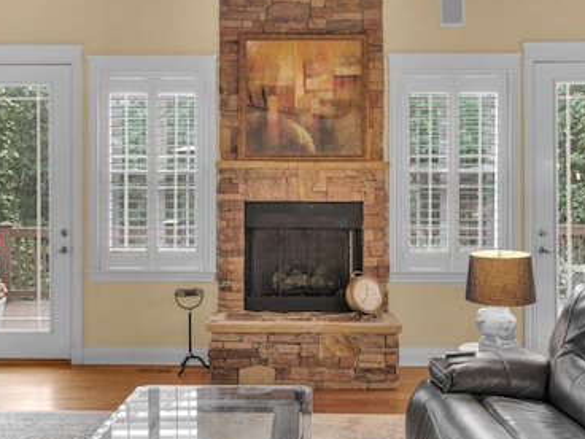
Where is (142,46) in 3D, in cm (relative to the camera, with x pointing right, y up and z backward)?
(-123, 141, -514)

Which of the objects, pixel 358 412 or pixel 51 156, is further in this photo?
pixel 51 156

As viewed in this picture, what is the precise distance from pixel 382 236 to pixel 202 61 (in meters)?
2.02

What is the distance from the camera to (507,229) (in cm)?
515

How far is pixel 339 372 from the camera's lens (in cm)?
458

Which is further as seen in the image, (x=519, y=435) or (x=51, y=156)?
(x=51, y=156)

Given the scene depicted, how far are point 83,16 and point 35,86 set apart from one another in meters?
0.70

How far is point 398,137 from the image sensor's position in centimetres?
514

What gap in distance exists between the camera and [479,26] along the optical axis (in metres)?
5.13

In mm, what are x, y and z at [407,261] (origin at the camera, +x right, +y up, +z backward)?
(940, -343, -5189)

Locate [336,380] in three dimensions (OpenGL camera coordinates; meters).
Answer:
(0.31, -1.16, -4.58)

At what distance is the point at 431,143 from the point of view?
16.9 ft

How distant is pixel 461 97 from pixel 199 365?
302cm

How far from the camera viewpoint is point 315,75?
4851 millimetres

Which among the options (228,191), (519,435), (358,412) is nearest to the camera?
(519,435)

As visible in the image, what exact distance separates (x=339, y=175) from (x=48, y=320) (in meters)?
2.68

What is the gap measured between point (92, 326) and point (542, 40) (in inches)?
171

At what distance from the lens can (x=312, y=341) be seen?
4.58m

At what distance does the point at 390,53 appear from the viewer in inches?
202

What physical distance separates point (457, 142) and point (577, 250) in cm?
132

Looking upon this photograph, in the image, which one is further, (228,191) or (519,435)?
(228,191)

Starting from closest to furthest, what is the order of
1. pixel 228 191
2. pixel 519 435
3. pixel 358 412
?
pixel 519 435, pixel 358 412, pixel 228 191

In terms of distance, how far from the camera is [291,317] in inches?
186
